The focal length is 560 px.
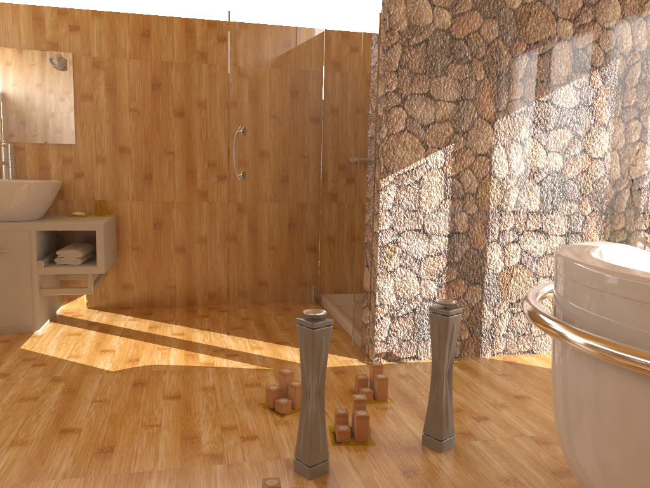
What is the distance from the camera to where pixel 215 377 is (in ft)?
7.77

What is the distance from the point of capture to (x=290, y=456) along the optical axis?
1.73 meters

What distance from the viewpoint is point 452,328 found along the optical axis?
174cm

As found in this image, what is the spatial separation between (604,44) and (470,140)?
0.80 m

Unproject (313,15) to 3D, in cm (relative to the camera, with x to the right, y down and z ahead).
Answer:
(-7, -137, 338)

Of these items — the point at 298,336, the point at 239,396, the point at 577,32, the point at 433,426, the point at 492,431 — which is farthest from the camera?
the point at 577,32

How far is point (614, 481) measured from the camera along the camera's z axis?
115cm

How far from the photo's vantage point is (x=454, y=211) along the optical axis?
255 cm

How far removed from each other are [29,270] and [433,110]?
2.15 metres

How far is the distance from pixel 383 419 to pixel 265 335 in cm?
112

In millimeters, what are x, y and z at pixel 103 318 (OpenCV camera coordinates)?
(-1269, 426, 3219)

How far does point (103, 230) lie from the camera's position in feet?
9.64

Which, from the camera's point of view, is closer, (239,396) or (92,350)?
(239,396)

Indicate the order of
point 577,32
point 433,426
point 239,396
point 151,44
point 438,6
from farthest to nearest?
point 151,44 → point 577,32 → point 438,6 → point 239,396 → point 433,426

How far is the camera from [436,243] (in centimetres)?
255

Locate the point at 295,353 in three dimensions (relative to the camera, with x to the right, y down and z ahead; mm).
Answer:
(-141, 524, 2694)

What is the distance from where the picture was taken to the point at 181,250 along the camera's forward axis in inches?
139

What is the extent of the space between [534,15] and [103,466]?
96.6 inches

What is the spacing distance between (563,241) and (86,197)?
8.73ft

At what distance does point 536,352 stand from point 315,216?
5.11 feet

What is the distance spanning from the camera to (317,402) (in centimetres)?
161

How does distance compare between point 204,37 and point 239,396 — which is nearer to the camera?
point 239,396

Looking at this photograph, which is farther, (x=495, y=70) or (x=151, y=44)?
(x=151, y=44)
